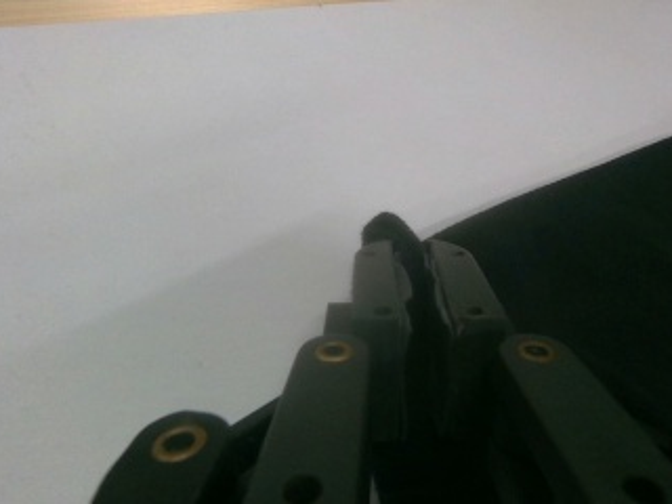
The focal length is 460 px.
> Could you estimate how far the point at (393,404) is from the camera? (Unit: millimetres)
79 millimetres.
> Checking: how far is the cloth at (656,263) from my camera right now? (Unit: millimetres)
Around 174 millimetres.
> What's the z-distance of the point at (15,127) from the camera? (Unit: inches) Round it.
6 inches.
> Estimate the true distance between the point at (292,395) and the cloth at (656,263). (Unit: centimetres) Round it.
It comes to 18 centimetres.
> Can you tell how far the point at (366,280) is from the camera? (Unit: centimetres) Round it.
Close to 9 centimetres.
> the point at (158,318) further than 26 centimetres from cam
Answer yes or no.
No
